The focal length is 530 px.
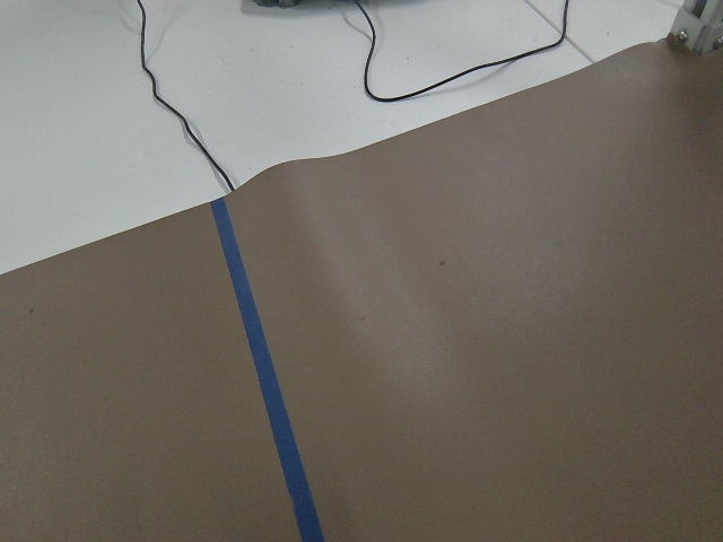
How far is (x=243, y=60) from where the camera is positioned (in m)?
0.641

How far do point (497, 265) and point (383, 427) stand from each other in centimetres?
11.8

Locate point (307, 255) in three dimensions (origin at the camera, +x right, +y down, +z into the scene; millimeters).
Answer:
(-35, -12, 335)

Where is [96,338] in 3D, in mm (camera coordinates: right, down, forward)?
(-162, 39, 321)

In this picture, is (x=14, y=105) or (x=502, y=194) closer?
(x=502, y=194)

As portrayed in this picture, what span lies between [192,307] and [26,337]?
0.107 meters

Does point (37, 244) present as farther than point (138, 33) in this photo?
No

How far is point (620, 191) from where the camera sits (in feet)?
1.094

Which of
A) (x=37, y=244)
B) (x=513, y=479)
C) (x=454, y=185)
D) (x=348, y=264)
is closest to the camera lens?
(x=513, y=479)

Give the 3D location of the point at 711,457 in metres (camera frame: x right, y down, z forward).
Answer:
(0.163, 0.086, 0.244)

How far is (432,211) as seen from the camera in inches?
13.51

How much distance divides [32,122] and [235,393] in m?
0.524

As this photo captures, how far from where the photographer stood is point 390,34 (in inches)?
24.98

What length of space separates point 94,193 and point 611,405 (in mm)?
513

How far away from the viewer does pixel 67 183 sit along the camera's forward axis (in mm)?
557

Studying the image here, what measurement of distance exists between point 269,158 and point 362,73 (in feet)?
0.511

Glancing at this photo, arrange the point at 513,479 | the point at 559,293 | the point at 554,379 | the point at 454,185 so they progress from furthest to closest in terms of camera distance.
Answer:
the point at 454,185, the point at 559,293, the point at 554,379, the point at 513,479

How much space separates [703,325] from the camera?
0.915ft

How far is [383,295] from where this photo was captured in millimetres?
313

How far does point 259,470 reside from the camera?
0.266 meters

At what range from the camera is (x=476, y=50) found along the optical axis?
0.599 metres

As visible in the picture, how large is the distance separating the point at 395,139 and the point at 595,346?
0.198 metres

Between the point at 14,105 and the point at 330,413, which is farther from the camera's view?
the point at 14,105
